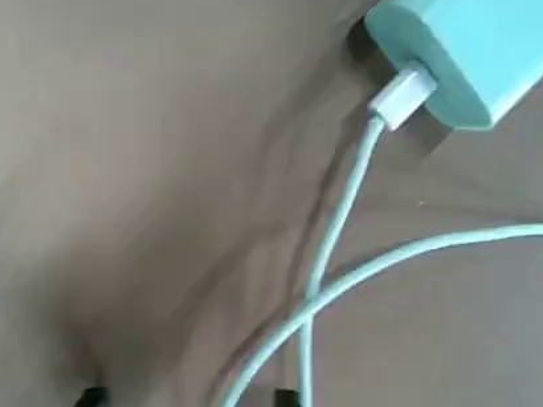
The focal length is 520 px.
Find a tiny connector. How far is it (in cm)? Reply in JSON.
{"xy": [408, 92], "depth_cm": 13.5}
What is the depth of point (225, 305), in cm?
15.8
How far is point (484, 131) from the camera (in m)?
0.158
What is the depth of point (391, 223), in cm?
16.1
